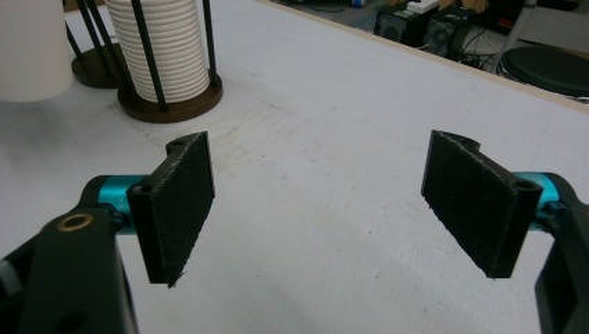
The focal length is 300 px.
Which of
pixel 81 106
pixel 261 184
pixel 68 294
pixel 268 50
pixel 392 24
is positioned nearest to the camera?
pixel 68 294

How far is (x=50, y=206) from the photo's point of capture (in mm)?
218

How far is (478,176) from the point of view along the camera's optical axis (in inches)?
3.24

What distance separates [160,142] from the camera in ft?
0.899

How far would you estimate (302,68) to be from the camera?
392 millimetres

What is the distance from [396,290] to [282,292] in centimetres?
6.9

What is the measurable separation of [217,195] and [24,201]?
0.462ft

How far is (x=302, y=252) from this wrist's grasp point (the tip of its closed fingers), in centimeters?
10.1

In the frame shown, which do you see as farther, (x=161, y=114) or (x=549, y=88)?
(x=549, y=88)

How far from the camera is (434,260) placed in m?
0.199

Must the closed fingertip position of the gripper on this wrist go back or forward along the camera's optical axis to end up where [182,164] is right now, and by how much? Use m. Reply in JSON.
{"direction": "back", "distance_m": 0.025}

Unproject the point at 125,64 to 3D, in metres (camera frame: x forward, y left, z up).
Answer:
(0.347, 0.195, 0.118)

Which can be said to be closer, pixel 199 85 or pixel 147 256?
pixel 147 256

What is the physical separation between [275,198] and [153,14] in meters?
0.181

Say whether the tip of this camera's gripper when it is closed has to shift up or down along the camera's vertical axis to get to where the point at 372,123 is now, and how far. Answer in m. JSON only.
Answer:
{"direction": "up", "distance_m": 0.051}

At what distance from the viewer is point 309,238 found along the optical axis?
0.207 m

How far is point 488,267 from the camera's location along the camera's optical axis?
8.0cm

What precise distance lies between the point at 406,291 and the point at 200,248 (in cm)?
13.3

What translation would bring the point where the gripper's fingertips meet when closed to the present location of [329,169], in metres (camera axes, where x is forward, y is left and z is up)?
(0.146, -0.022, 0.004)

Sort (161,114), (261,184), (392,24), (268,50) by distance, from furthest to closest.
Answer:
(392,24) > (268,50) > (161,114) > (261,184)

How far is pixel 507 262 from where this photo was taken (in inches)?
3.05

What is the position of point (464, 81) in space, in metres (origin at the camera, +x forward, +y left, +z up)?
(0.383, -0.218, 0.108)

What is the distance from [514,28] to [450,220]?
6.022 feet

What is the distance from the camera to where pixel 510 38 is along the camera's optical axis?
1475 mm

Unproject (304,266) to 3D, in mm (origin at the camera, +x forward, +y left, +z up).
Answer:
(193, -7, -64)

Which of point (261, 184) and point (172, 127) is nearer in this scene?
point (261, 184)

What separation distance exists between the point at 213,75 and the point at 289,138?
0.380ft
